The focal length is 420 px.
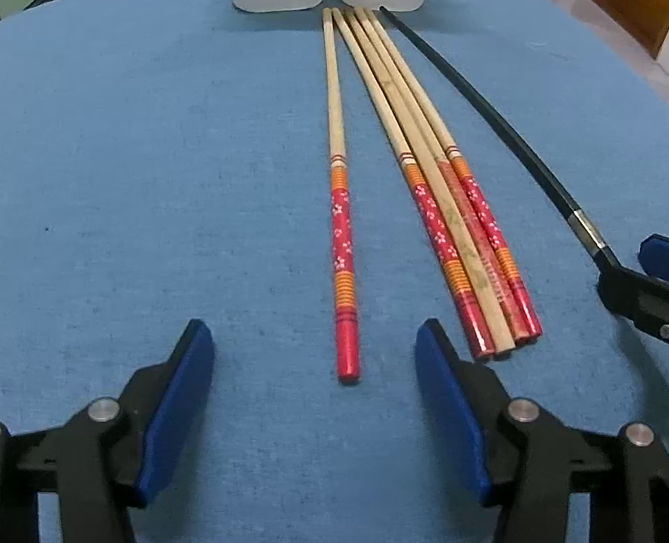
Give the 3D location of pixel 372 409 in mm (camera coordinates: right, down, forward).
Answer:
(11, 41, 120)

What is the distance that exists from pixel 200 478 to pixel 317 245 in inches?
3.41

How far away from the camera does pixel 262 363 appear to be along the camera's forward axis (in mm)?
125

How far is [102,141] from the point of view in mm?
172

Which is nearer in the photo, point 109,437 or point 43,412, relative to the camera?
point 109,437

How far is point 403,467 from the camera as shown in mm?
111

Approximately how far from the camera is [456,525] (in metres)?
0.101

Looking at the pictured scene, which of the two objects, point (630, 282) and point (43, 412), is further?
point (630, 282)

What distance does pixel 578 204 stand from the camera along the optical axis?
0.549 ft

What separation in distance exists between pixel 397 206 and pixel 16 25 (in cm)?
37.3

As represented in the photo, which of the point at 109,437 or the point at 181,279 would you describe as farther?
the point at 181,279

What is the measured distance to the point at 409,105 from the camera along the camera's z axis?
0.628ft

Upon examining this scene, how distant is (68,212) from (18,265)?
31 mm

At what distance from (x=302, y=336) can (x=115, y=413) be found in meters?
0.067

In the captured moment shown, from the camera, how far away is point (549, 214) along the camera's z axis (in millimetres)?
164

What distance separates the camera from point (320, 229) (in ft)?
0.503

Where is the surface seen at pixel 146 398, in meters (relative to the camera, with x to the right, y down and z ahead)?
(-0.040, 0.028, 0.081)
